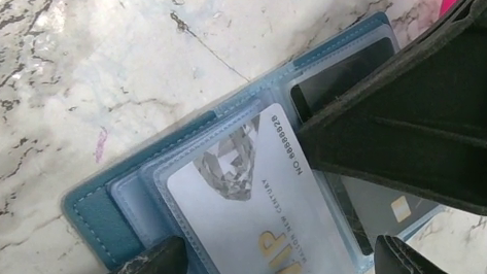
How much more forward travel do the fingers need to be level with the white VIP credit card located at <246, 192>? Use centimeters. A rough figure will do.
2
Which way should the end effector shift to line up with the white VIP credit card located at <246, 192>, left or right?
left
